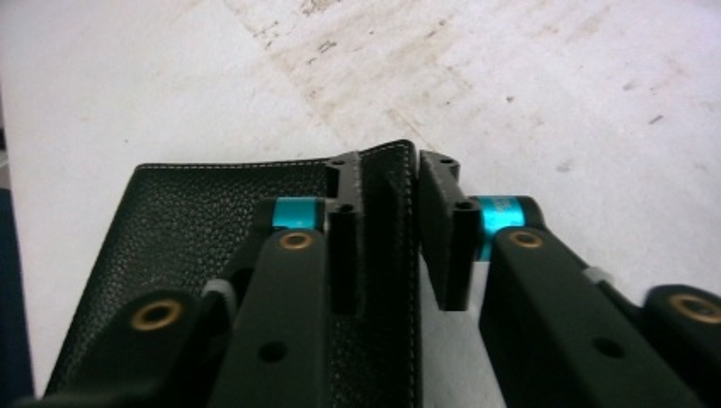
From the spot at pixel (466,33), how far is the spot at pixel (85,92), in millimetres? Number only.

196

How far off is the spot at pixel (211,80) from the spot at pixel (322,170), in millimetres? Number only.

89

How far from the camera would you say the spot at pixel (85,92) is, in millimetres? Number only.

196

